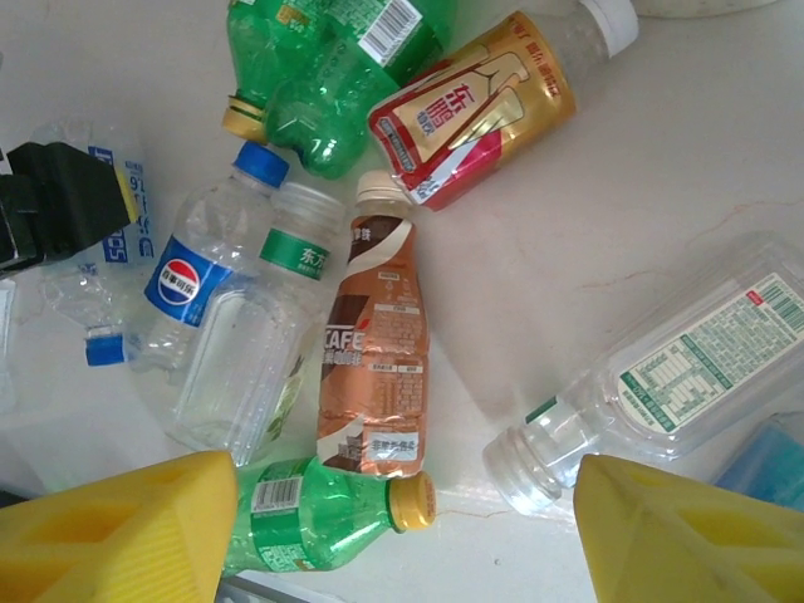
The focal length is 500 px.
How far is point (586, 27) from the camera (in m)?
0.22
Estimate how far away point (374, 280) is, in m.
0.26
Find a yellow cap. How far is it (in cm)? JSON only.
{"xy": [412, 501], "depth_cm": 25.5}
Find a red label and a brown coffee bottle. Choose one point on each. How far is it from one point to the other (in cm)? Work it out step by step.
Red label: pixel (471, 106), depth ≈ 22.9 cm
Brown coffee bottle: pixel (376, 366), depth ≈ 24.7 cm
Gap in the image plane ≈ 13.1 cm
Depth gap = 24.7 − 22.9 = 1.8 cm
Total distance = √(gap in the image plane² + depth gap²) = √(13.1² + 1.8²) = 13.2 cm
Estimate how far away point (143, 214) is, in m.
0.35
